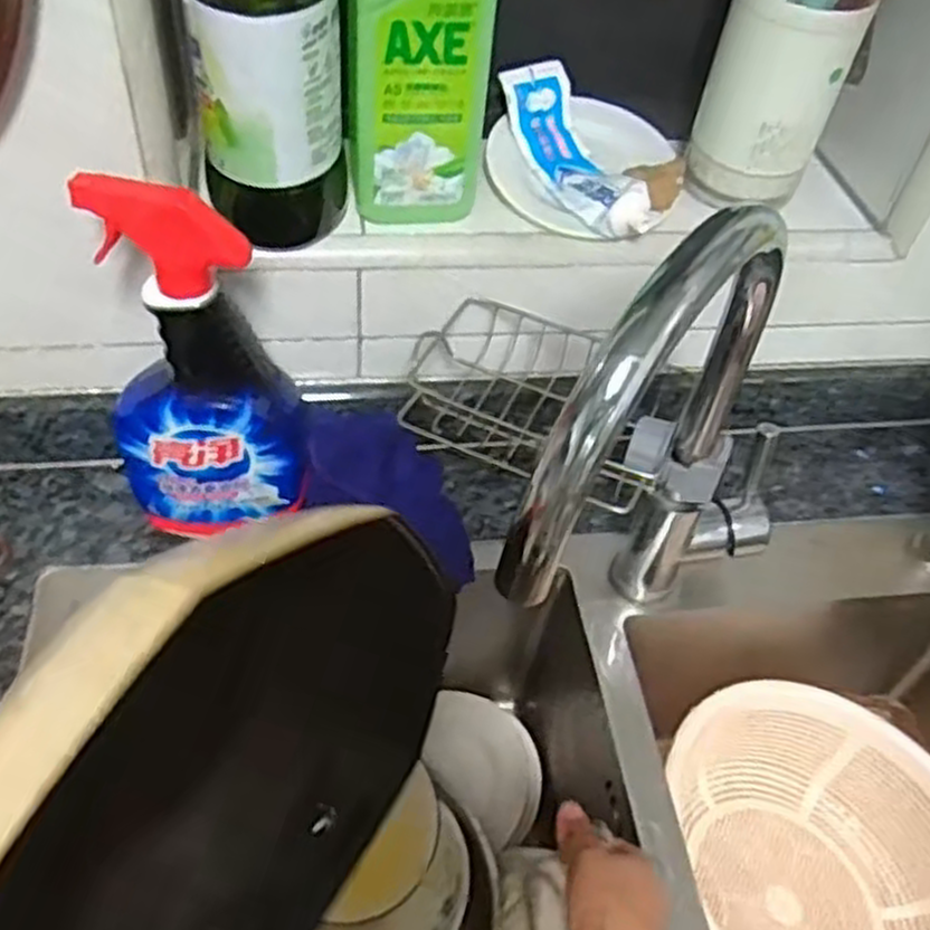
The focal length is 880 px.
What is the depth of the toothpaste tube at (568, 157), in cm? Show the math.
Edges: (511, 68), (629, 236)
True size ≈ 15.2 cm
Size in pixels = √((629 − 511)² + (236 − 68)²) = 205 px
Distance = focal length × true size ÷ size in pixels = 880 × 15.2 ÷ 205 = 65.2 cm
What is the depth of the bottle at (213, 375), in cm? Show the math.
Edges: (139, 179), (207, 536)
True size ≈ 23.7 cm
Size in pixels = √((207 − 139)² + (536 − 179)²) = 363 px
Distance = focal length × true size ÷ size in pixels = 880 × 23.7 ÷ 363 = 57.5 cm
